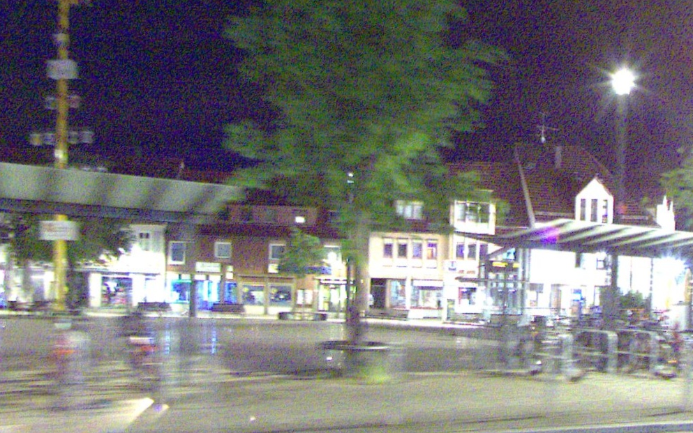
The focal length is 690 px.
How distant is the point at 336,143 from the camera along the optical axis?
418 inches

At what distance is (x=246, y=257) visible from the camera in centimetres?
5165

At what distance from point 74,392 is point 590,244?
29.9ft

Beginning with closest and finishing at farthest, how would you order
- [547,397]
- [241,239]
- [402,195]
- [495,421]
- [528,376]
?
[495,421]
[547,397]
[528,376]
[402,195]
[241,239]

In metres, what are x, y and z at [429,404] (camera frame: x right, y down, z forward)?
(1.02, 2.20, 8.18)

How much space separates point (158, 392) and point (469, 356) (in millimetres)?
7495

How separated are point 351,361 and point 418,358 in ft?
11.0

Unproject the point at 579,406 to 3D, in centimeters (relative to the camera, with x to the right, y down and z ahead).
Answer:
(290, 227, 821)

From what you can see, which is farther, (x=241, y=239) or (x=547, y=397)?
(x=241, y=239)

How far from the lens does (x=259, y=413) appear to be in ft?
24.6

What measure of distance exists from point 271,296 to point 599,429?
44.9m

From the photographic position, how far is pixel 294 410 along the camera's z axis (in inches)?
309

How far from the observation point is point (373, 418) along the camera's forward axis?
738cm

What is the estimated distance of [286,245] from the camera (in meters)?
41.8

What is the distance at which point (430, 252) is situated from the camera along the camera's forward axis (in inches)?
2204

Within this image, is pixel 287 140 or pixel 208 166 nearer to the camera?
pixel 287 140

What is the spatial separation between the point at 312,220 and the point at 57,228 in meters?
31.9

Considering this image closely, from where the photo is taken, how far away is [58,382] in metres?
7.48

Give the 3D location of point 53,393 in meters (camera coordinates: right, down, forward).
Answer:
(-3.32, 1.93, 7.79)

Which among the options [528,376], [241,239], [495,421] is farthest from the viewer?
[241,239]

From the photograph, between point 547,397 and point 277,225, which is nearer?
point 547,397

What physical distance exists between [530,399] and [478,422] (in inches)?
63.6

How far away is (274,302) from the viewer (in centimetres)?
5138
